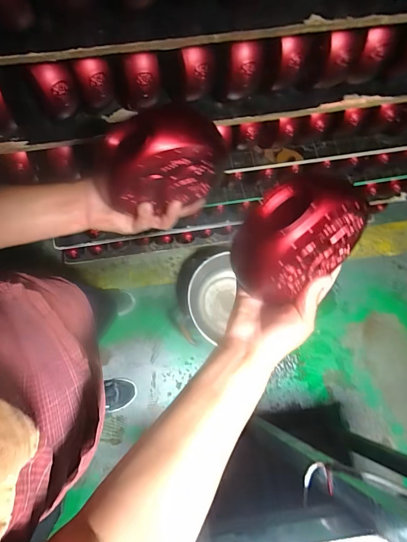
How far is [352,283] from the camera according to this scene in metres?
1.417

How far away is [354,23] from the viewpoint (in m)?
0.485

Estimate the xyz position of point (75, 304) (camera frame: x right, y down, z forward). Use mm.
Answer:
(-256, 65, 639)

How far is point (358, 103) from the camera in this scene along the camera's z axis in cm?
66.5

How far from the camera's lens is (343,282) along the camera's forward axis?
4.649ft

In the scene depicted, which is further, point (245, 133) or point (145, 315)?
point (145, 315)

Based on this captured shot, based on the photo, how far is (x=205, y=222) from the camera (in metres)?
1.098

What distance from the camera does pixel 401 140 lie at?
86.3 centimetres

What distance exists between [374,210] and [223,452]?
3.833 ft

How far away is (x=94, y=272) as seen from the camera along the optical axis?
1.334 m

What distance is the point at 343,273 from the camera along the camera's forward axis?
1.434 m

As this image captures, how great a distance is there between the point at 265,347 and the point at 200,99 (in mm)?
487

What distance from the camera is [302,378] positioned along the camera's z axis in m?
1.327

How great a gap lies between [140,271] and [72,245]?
14.04 inches

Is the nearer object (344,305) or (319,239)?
(319,239)

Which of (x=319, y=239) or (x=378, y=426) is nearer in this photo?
(x=319, y=239)

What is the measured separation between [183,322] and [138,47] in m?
0.877

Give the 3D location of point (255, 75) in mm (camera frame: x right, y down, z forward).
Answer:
(86, -341, 576)

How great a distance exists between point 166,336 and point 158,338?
0.031 metres

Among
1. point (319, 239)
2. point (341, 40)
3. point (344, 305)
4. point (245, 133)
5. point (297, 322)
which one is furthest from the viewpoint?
point (344, 305)

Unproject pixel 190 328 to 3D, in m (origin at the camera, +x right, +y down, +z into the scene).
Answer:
(-0.053, 0.191, 1.163)

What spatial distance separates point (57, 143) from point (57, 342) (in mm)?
351

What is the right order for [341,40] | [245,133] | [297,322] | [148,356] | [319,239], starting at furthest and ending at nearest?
[148,356]
[245,133]
[341,40]
[297,322]
[319,239]
